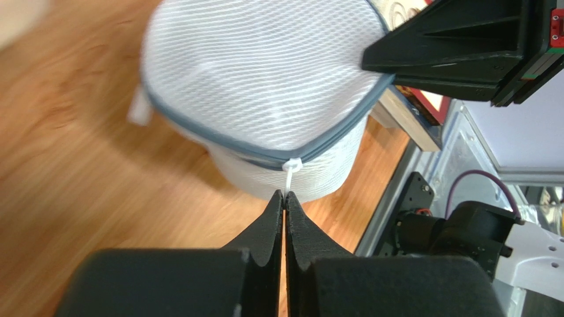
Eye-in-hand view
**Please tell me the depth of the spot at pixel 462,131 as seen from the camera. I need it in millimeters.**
Somewhere near 575 millimeters.

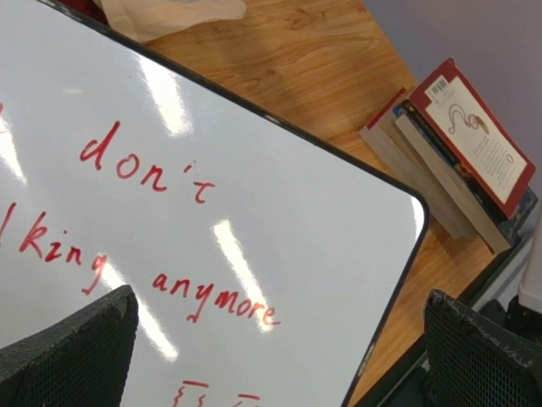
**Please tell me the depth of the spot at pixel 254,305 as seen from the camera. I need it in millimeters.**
Somewhere near 384 millimeters.

